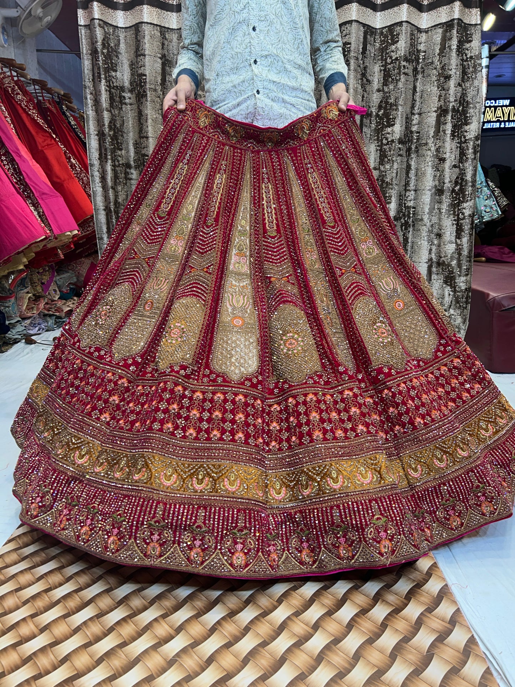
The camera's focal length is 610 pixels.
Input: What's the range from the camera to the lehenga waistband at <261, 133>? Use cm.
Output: The z-distance from the camera to the lehenga waistband at <261, 133> is 159.1 cm.
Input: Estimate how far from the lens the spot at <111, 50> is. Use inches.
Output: From the viewpoint of this photo, the spot at <111, 50> is 82.9 in away.
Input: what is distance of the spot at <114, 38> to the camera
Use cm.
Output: From the lens, the spot at <114, 38> is about 210.1 cm away.
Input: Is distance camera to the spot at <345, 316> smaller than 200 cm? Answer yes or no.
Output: yes
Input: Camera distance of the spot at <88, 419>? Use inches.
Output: In camera coordinates, the spot at <88, 419> has a depth of 56.8 in.
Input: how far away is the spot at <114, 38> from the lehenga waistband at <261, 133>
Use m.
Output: The vector from the lehenga waistband at <261, 133> to the spot at <114, 38> has a length of 0.876 m.
